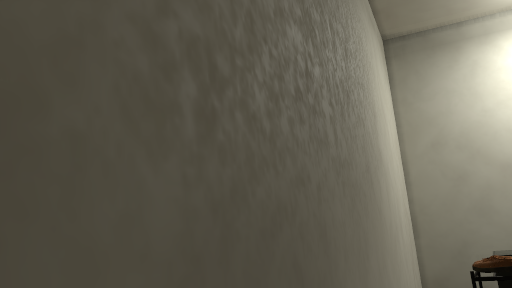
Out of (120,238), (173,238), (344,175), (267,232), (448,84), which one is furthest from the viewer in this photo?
(448,84)

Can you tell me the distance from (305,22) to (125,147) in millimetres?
823

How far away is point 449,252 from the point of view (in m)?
3.177

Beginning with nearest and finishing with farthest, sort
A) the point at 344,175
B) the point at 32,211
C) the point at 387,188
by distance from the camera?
the point at 32,211
the point at 344,175
the point at 387,188

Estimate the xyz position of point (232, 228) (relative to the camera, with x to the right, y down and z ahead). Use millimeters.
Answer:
(-29, 104, 548)

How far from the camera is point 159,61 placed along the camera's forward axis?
0.456 metres

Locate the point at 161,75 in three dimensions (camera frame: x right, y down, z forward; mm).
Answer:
(-97, -70, 455)

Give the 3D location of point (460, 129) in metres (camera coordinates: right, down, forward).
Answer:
(1.506, -0.107, 3.277)

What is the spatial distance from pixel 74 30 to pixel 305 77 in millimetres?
718

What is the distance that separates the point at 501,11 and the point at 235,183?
3.437 m

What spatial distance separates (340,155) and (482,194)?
2.371 m

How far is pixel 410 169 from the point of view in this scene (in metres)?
3.369

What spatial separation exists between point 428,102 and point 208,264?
3250 mm

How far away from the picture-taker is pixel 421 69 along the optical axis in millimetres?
3454

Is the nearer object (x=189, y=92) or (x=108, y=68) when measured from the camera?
(x=108, y=68)

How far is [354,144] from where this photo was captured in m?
1.496

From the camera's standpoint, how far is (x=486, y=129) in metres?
3.209

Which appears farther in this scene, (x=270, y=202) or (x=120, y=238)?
(x=270, y=202)

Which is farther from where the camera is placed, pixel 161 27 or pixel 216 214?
pixel 216 214

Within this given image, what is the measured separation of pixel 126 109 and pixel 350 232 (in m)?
0.927

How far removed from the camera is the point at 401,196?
286.9 cm

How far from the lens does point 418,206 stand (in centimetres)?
330.6

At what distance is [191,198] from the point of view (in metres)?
0.470
